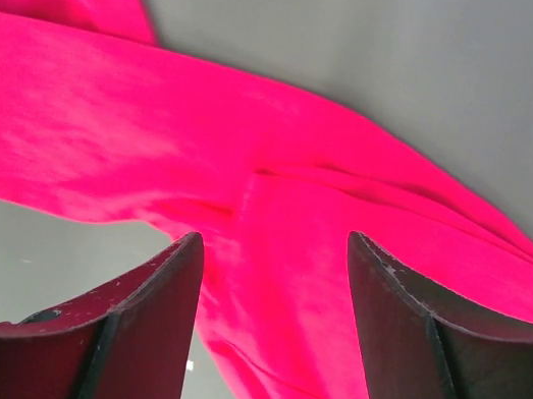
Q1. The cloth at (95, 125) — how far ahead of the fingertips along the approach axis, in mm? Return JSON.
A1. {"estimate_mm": 90}

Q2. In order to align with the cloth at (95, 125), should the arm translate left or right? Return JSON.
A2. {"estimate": "left"}

